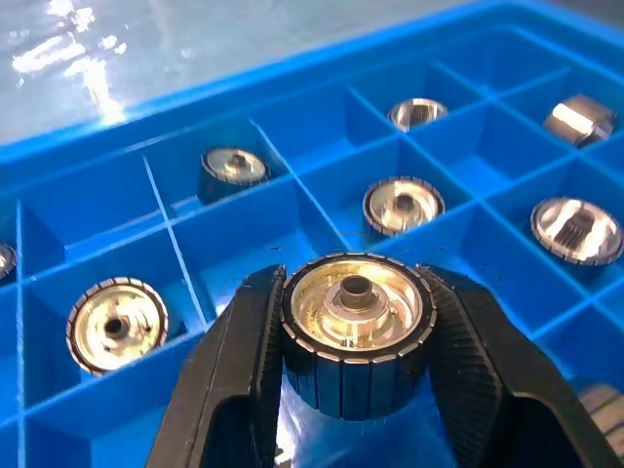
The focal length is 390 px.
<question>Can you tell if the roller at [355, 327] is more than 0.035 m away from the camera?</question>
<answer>Yes</answer>
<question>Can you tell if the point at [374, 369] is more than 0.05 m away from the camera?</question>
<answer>Yes</answer>
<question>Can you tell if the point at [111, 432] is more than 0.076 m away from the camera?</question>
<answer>Yes</answer>
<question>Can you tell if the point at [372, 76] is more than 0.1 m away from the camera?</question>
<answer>Yes</answer>
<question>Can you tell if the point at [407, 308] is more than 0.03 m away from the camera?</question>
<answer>Yes</answer>
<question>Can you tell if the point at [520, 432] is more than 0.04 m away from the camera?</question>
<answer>Yes</answer>
